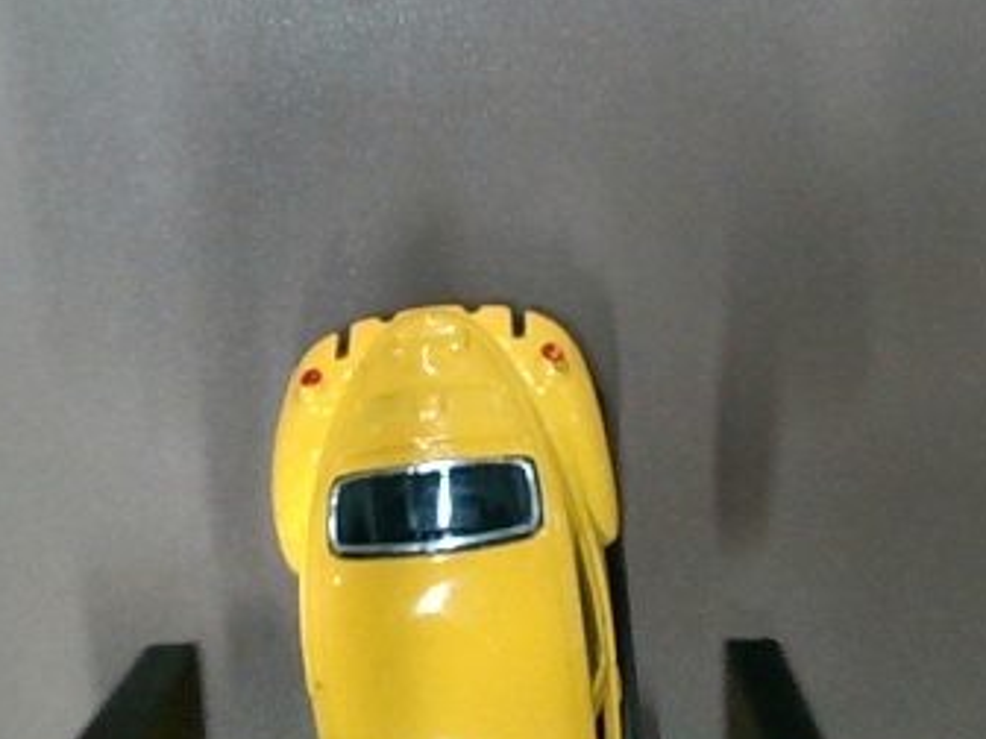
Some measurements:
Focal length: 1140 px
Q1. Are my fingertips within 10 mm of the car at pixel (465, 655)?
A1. Nope.

